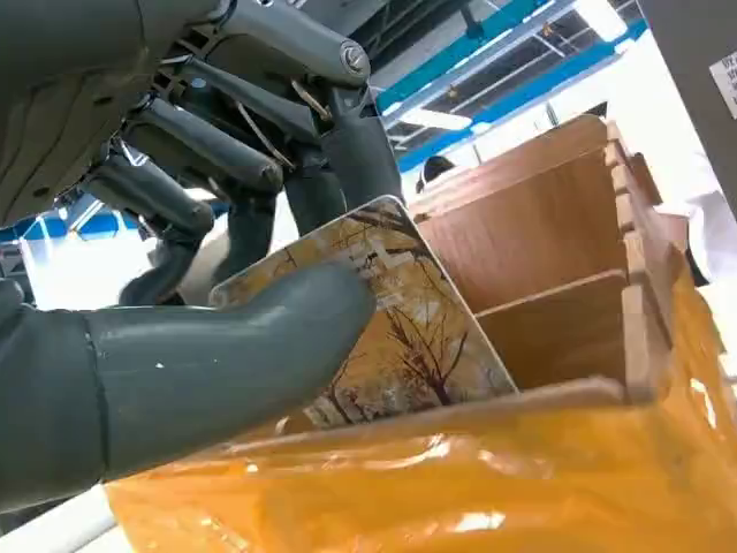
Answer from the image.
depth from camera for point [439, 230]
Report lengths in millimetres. 226 mm or so.
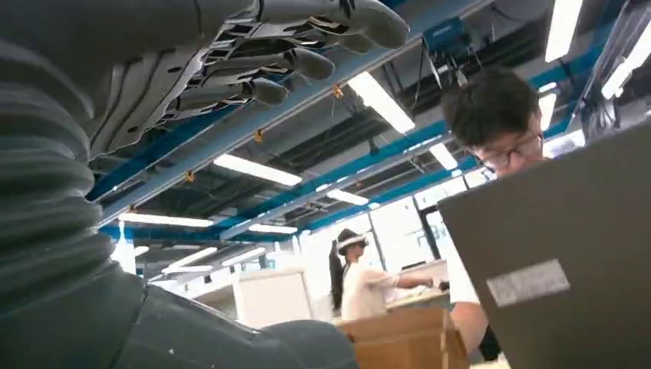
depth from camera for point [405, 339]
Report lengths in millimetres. 260 mm or so.
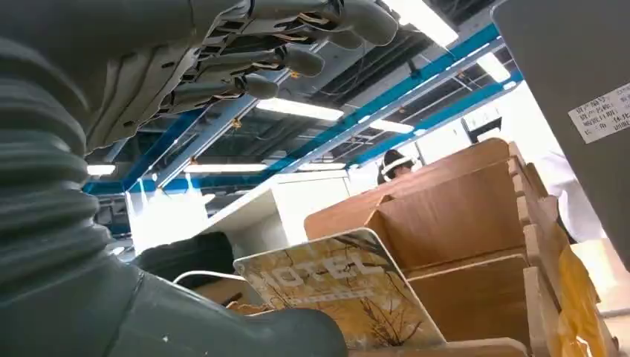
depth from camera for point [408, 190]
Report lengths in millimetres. 228 mm or so.
